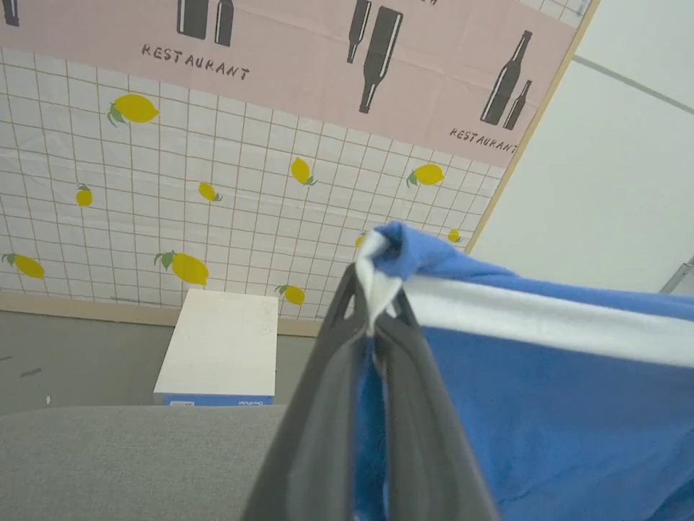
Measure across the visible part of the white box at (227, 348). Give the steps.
Actual span ~ 22.3 cm
Edge pixels: (168, 346), (276, 351)
Span in the image = sqrt((276 - 168)**2 + (351 - 346)**2) = 108 px
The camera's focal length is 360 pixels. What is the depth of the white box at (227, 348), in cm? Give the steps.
Distance from the camera = focal length * actual span / span in the image = 360 * 22.3 / 108 = 74.3 cm
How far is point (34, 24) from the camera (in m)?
0.54
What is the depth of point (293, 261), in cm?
88.4
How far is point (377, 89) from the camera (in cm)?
68.9
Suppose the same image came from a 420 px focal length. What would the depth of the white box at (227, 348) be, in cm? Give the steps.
Distance from the camera = focal length * actual span / span in the image = 420 * 22.3 / 108 = 86.7 cm
